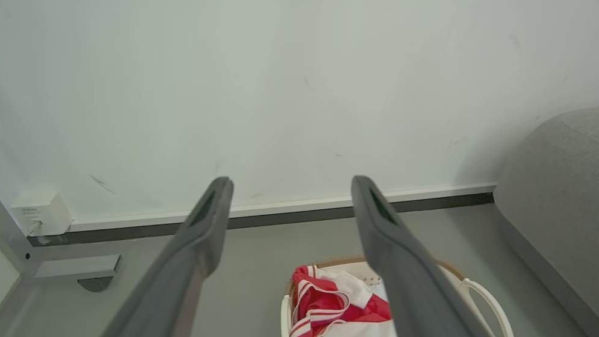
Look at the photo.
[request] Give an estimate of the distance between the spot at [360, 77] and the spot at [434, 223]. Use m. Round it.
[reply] Looks like 0.44 m.
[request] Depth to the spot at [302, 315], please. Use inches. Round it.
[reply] Looks like 17 in.
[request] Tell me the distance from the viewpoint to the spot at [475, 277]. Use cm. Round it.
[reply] The spot at [475, 277] sits about 65 cm away.
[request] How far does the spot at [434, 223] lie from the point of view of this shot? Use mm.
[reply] I'd estimate 784 mm.
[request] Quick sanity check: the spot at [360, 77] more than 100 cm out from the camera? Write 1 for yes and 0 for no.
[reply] 0
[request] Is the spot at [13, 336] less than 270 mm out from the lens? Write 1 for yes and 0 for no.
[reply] 0
